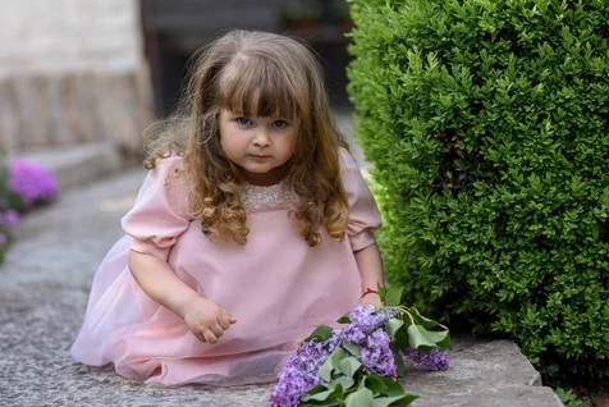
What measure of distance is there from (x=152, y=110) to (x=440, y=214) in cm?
636

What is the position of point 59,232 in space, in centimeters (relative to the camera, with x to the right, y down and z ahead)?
(-150, 18, 616)

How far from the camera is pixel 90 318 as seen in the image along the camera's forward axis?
11.1ft

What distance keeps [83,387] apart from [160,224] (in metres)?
0.55

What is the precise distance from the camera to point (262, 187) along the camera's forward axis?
3.15 meters

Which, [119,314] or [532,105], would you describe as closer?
[532,105]

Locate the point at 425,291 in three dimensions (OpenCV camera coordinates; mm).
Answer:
(391, 284, 3272)

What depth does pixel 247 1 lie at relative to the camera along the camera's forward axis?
17.2 meters

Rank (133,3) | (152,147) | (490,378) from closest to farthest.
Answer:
(490,378) < (152,147) < (133,3)

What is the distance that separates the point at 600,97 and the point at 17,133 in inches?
265

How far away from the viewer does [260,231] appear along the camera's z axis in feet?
10.2

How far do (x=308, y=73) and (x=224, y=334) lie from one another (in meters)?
0.83

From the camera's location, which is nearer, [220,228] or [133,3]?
[220,228]

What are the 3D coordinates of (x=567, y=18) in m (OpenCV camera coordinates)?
(0.73, -0.52, 2.81)

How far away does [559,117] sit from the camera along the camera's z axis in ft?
9.25

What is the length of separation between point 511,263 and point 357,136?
936mm

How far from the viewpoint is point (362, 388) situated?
8.38 feet

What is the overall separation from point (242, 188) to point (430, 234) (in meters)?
0.60

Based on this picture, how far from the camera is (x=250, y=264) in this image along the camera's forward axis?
3.08 meters

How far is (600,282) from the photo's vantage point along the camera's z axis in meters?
2.96

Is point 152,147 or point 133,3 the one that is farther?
point 133,3

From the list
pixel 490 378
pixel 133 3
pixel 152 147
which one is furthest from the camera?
pixel 133 3

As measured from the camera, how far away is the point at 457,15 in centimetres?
287
